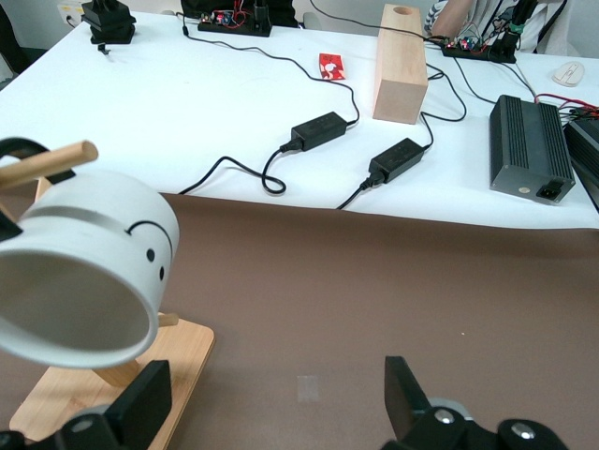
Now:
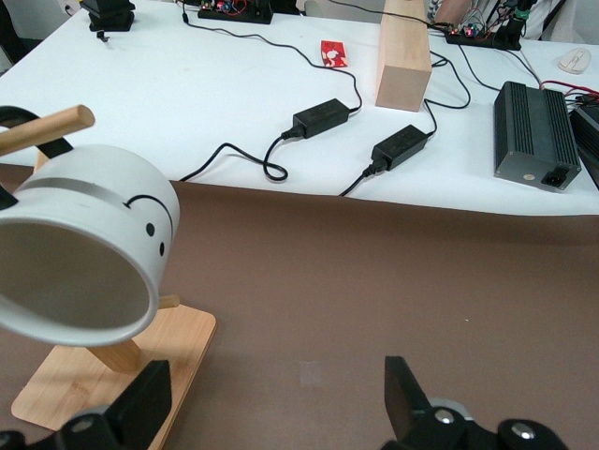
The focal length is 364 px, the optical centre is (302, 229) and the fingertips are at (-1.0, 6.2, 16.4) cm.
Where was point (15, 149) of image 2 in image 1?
[21, 181]
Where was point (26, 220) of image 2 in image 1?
[30, 251]
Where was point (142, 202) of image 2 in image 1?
[143, 228]
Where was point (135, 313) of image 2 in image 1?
[135, 336]
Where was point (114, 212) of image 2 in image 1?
[116, 240]
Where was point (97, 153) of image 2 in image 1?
[99, 179]
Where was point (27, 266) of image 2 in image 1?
[29, 289]
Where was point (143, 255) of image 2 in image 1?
[143, 281]
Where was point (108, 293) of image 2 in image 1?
[108, 315]
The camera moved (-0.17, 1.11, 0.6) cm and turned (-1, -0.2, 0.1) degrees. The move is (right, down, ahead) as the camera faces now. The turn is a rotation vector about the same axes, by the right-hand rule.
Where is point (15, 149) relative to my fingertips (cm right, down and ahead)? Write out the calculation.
In image 1: (21, 181)
Lens distortion: small
With the camera's turn undone = (21, 181) rotated by (1, 0.2, -0.1) degrees = (22, 175)
Disparity in y = 175 - 149 = 26 px
Pixels from centre = 175 - 229 = -54 px
Depth = (focal length * move down - pixels from centre * move ahead) / disparity = (364 * 1.11 - (-54) * 0.6) / 26 = (404.04 - (-32.4)) / 26 = 436.44 / 26 = 16.8 cm
Right of the camera ≈ -13.4 cm
Down from the camera ≈ -3.7 cm
Offset = (right, down, depth) - fingertips = (-13.4, -3.7, 16.8) - (-1.0, 6.2, 16.4) = (-12.4, -9.9, 0.4) cm
Would the fingertips close on that exact spot? no
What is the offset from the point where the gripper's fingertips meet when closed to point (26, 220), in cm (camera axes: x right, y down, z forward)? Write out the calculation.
In image 1: (30, 251)
Lens distortion: small
With the camera's turn undone = (30, 251) rotated by (1, 0.2, -0.1) degrees = (32, 245)
Disparity in y = 245 - 220 = 25 px
Pixels from centre = 245 - 229 = 16 px
Depth = (focal length * move down - pixels from centre * move ahead) / disparity = (364 * 1.11 - 16 * 0.6) / 25 = (404.04 - 9.6) / 25 = 394.44 / 25 = 15.8 cm
Right of the camera = (x - centre x) * depth / focal length = (26 - 302) * 15.8 / 364 = -12.0 cm
Down from the camera = (y - centre y) * depth / focal length = (220 - 229) * 15.8 / 364 = -0.4 cm
Offset = (right, down, depth) - fingertips = (-12.0, -0.4, 15.8) - (-1.0, 6.2, 16.4) = (-11.0, -6.6, -0.6) cm
Would the fingertips close on that exact spot? no
